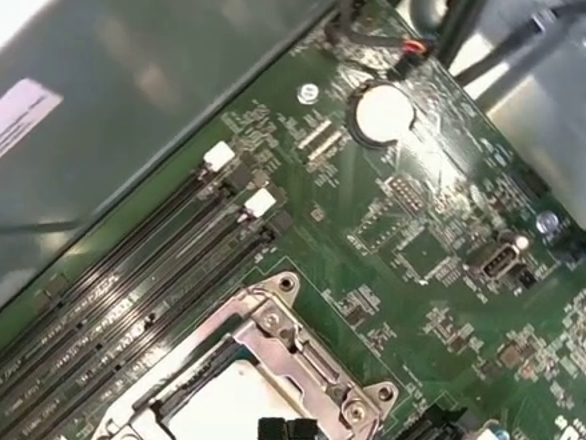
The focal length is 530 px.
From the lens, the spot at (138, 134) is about 14.2 cm away.
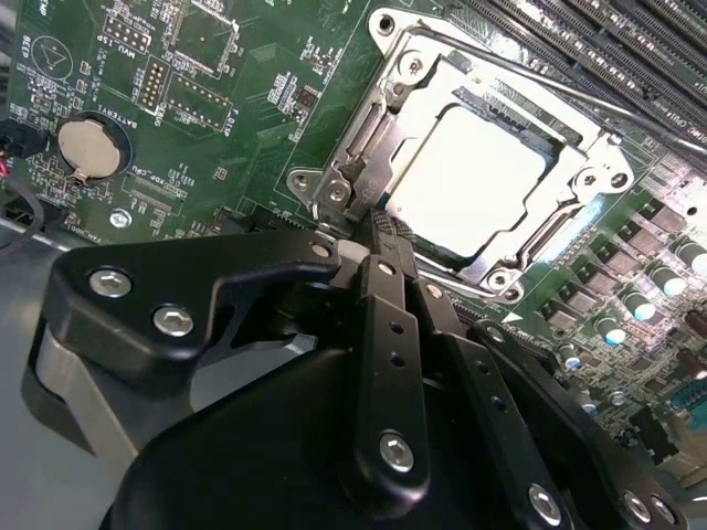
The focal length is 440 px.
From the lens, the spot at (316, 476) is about 6.1 cm away.
